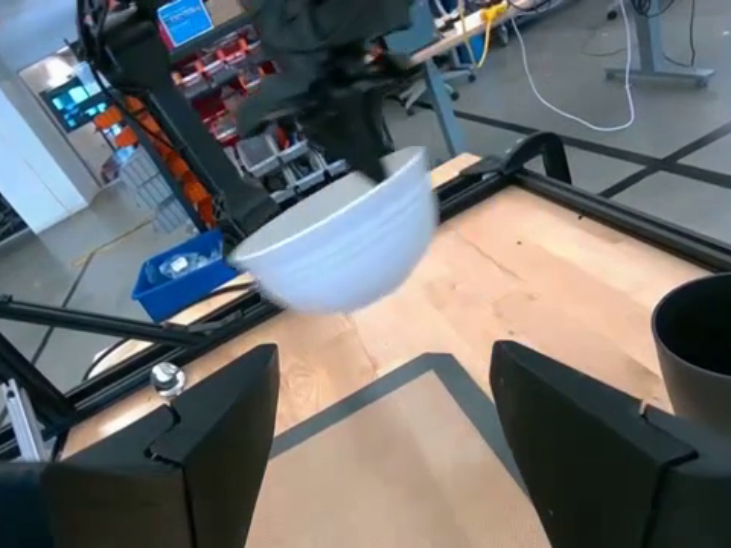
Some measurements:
The arm's lateral step to align the jaws with the white bowl seen at 331,256 is 13 mm to the left.
From the viewpoint of this photo, the white bowl seen at 331,256 is 280 mm away.
